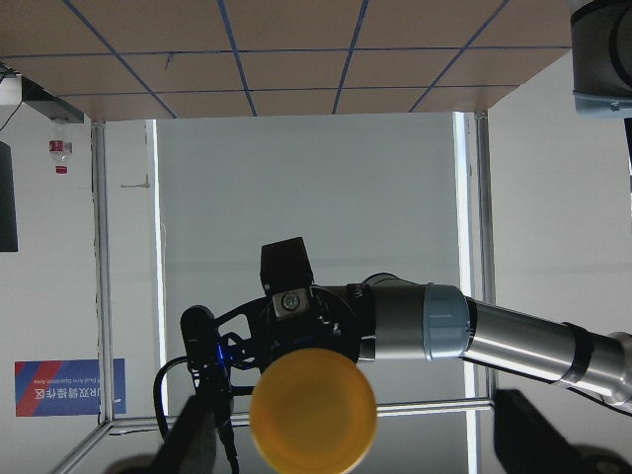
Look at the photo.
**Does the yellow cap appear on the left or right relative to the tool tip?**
Easy: left.

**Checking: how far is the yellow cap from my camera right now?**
156 millimetres from the camera.

